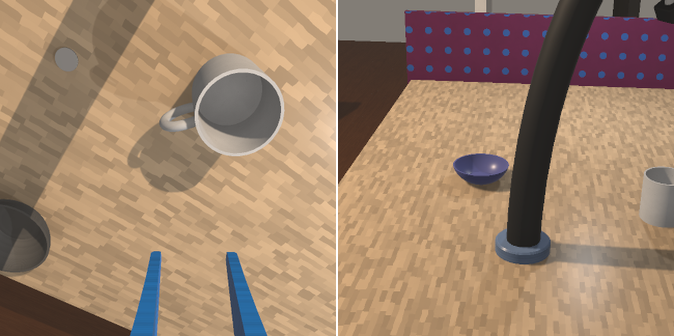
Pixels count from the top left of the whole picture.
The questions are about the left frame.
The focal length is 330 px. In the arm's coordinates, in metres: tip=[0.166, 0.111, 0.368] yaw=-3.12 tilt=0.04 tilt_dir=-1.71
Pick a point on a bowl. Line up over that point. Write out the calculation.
Bowl: pixel (6, 236)
Going straight down, the gripper lands at: (184, 78)
Gap right in the picture ≈ -0.242 m
Gap up in the picture ≈ -0.212 m
Picture right, in the arm's axes = (cos(yaw), sin(yaw)) = (cos(-3.12), sin(-3.12)) = (-1.000, -0.022)
Picture up, in the arm's axes = (-sin(yaw), cos(yaw)) = (0.022, -1.000)
Move = gap right * picture right + gap up * picture up = -0.242 * (-1.000, -0.022) + (-0.212) * (0.022, -1.000) = (0.237, 0.217) m
Target = tip + move = (0.166, 0.111) + (0.237, 0.217) = (0.403, 0.328) m
Distance to move = sqrt(0.237^2 + 0.217^2) = 0.321 m
Lined up already (within 0.02 m)? 0.321 >= 0.02, so no
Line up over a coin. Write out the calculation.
Coin: pixel (66, 59)
Going straight down, the gripper lands at: (184, 78)
Gap right in the picture ≈ -0.123 m
Gap up in the picture ≈ 0.018 m
Picture right, in the arm's axes = (cos(yaw), sin(yaw)) = (cos(-3.12), sin(-3.12)) = (-1.000, -0.022)
Picture up, in the arm's axes = (-sin(yaw), cos(yaw)) = (0.022, -1.000)
Move = gap right * picture right + gap up * picture up = -0.123 * (-1.000, -0.022) + 0.018 * (0.022, -1.000) = (0.123, -0.015) m
Target = tip + move = (0.166, 0.111) + (0.123, -0.015) = (0.289, 0.096) m
Distance to move = sqrt(0.123^2 + (-0.015)^2) = 0.124 m
Lined up already (within 0.02 m)? 0.124 >= 0.02, so no
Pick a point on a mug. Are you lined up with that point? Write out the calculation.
Mug: pixel (230, 106)
Going straight down, the gripper lands at: (184, 78)
Gap right in the picture ≈ 0.053 m
Gap up in the picture ≈ -0.030 m
Picture right, in the arm's axes = (cos(yaw), sin(yaw)) = (cos(-3.12), sin(-3.12)) = (-1.000, -0.022)
Picture up, in the arm's axes = (-sin(yaw), cos(yaw)) = (0.022, -1.000)
Move = gap right * picture right + gap up * picture up = 0.053 * (-1.000, -0.022) + (-0.030) * (0.022, -1.000) = (-0.054, 0.029) m
Target = tip + move = (0.166, 0.111) + (-0.054, 0.029) = (0.112, 0.140) m
Distance to move = sqrt((-0.054)^2 + 0.029^2) = 0.061 m
Lined up (within 0.02 m)? 0.061 >= 0.02, so no
